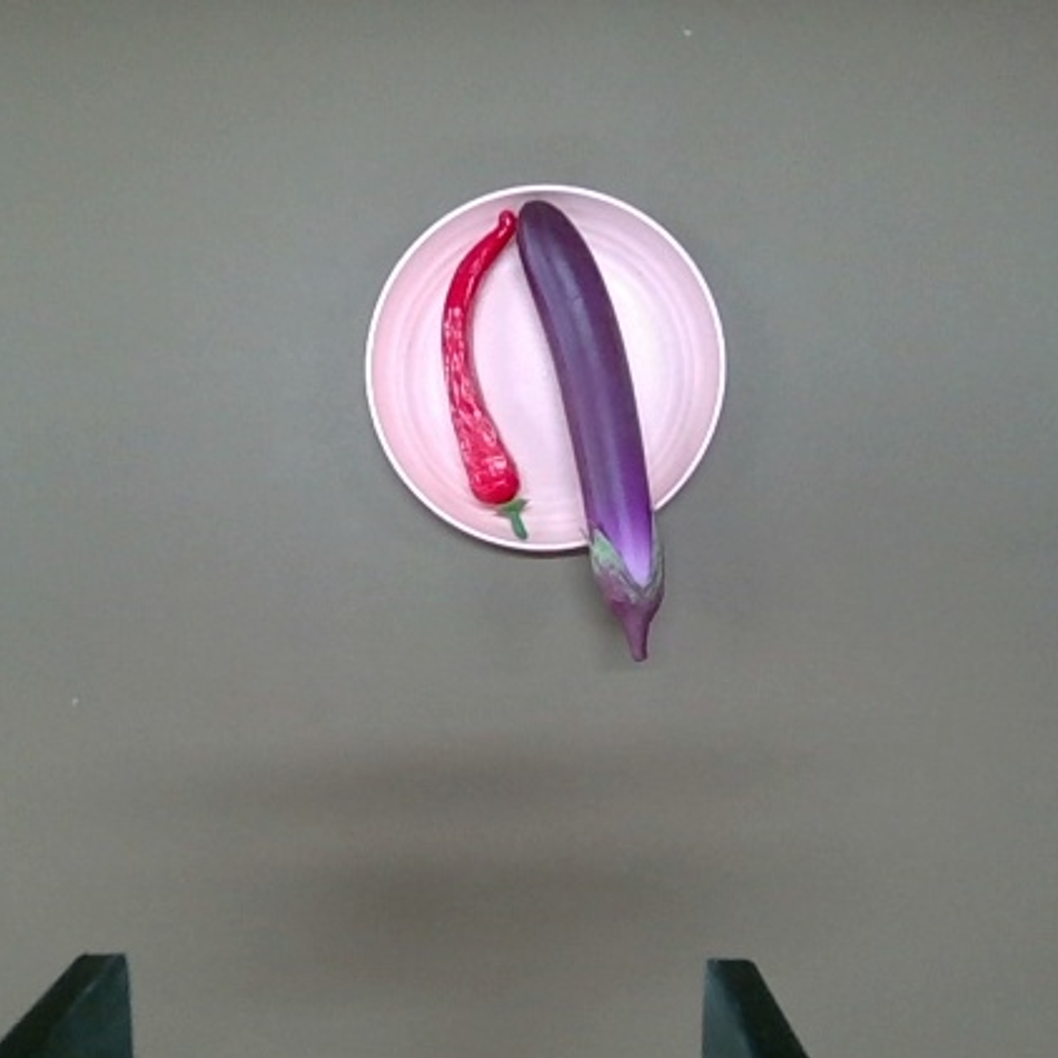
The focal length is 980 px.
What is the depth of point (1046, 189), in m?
0.541
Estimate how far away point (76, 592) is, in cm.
57.0
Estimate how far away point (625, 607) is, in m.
0.506
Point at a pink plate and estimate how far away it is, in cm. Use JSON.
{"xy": [660, 294], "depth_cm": 53.9}
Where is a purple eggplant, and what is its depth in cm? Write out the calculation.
Position in the image: (560, 264)
Endpoints: (550, 204), (648, 630)
Apparent size = √((648 − 550)² + (630 − 204)²) = 437 px
True size ≈ 23.0 cm
Distance from the camera = focal length × true size ÷ apparent size = 980 × 23.0 ÷ 437 = 51.6 cm
